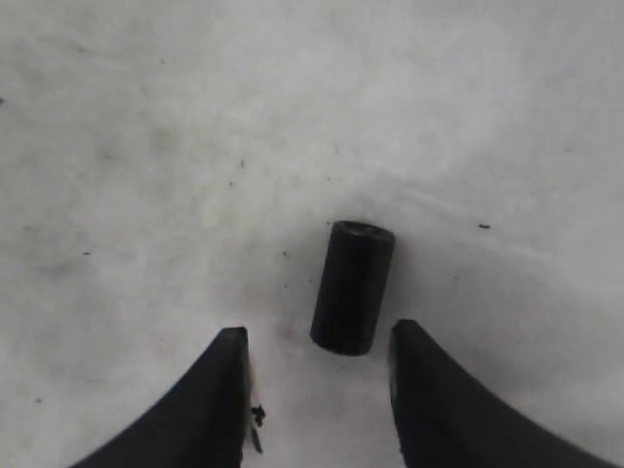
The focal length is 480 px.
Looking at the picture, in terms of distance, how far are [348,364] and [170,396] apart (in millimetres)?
71

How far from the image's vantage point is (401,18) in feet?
0.428

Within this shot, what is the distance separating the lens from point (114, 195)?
13.9 centimetres

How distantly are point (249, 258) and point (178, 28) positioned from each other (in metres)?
0.067

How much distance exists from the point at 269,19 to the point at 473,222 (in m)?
0.081

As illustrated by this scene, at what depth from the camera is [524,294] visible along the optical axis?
140mm

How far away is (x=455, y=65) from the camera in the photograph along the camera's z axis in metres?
0.132

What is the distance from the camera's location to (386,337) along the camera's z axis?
0.143m

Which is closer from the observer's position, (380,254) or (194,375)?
(194,375)

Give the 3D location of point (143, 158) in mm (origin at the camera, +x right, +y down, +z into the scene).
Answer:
(-50, -16, 138)

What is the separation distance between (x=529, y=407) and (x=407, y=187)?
0.251 ft

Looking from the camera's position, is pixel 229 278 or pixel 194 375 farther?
pixel 229 278

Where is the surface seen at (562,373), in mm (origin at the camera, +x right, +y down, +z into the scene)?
(73, 48, 143)

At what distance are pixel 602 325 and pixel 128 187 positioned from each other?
14.3cm

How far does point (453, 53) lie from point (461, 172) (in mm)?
33

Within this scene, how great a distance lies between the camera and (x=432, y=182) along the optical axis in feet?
0.448

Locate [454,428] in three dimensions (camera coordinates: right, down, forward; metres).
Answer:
(0.021, 0.032, 0.072)

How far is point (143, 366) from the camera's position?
5.77 inches

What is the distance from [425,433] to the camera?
0.089 m

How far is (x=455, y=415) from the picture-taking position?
0.248 ft

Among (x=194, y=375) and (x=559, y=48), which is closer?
(x=194, y=375)
